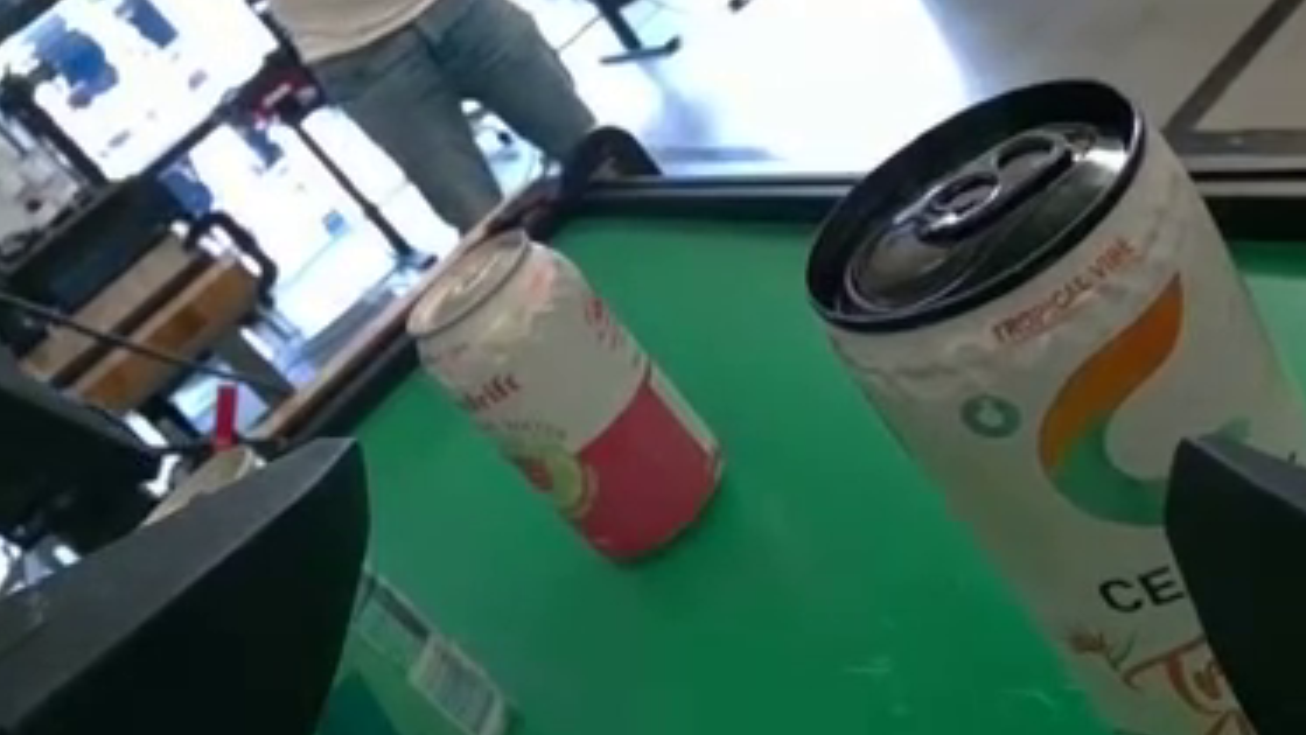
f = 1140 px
**If I poke the tall white can at (1031, 299) on its right side, will it slide toward the centre of the photo?**
Yes.

**If the image is given a quarter turn counterclockwise, would the tall white can at (1031, 299) end up above or below the pink-and-white can at (540, 365)?**
Above.

